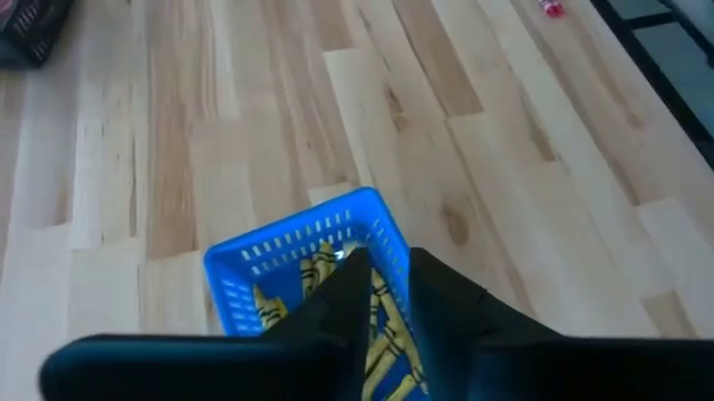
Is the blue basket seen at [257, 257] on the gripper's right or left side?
Left.
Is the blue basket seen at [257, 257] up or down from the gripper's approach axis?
It's down.
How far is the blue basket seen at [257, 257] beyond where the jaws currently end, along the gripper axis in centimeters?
11.4cm ahead.
